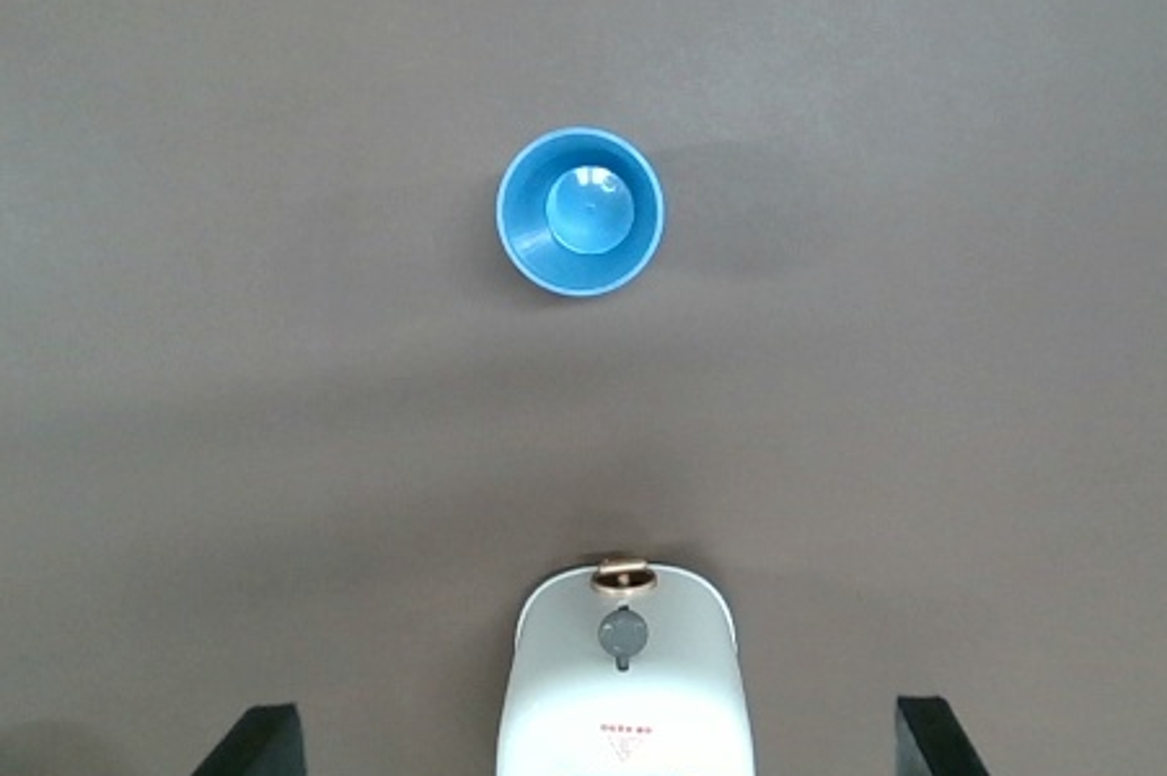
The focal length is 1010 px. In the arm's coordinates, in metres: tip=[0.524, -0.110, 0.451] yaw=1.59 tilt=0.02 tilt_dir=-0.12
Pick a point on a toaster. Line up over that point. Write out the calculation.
Toaster: at (622, 764)
Where the gripper would land: (643, 349)
Gap right in the picture: about -0.010 m
Gap up in the picture: about -0.179 m
Picture right, in the arm's axes = (cos(yaw), sin(yaw)) = (cos(1.59), sin(1.59)) = (-0.019, 1.000)
Picture up, in the arm's axes = (-sin(yaw), cos(yaw)) = (-1.000, -0.019)
Move = gap right * picture right + gap up * picture up = -0.010 * (-0.019, 1.000) + (-0.179) * (-1.000, -0.019) = (0.179, -0.007) m
New position = tip + move = (0.524, -0.110) + (0.179, -0.007) = (0.703, -0.117) m
Distance to move = sqrt(0.179^2 + (-0.007)^2) = 0.179 m
Lined up already (within 0.02 m)? 0.179 >= 0.02, so no
